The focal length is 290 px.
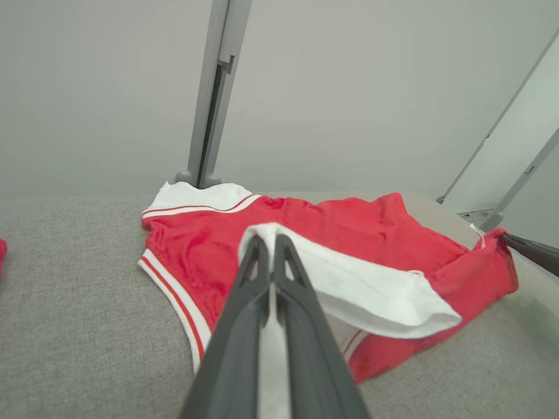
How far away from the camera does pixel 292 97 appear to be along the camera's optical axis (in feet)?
2.183

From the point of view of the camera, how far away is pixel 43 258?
215 millimetres

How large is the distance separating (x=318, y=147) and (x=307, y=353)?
760 millimetres

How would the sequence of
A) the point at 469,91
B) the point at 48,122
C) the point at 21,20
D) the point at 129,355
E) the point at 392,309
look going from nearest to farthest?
1. the point at 392,309
2. the point at 129,355
3. the point at 21,20
4. the point at 48,122
5. the point at 469,91

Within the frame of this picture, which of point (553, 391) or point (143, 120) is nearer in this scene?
point (553, 391)

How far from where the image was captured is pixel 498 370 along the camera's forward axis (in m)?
0.273

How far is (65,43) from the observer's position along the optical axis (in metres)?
0.434

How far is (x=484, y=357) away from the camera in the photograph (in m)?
0.281

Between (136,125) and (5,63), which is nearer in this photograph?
(5,63)

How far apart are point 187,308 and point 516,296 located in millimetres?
485

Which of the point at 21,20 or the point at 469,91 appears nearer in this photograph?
the point at 21,20

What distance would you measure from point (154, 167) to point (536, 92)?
1.327 metres

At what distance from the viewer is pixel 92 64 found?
467 millimetres

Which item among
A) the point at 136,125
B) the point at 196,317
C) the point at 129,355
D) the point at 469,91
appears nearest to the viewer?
the point at 129,355

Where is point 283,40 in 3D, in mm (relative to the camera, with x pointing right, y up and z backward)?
(9, 342, -583)

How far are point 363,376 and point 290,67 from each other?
1.975 feet

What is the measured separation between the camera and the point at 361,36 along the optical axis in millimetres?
653

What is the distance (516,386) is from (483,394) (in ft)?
0.199

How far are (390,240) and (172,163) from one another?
492 mm

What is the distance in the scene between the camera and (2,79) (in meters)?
0.418

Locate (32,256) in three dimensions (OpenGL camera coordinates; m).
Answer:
(-0.193, -0.036, -0.213)

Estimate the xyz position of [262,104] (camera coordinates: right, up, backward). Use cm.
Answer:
(-3.8, 23.4, -64.3)

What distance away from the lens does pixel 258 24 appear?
545 mm
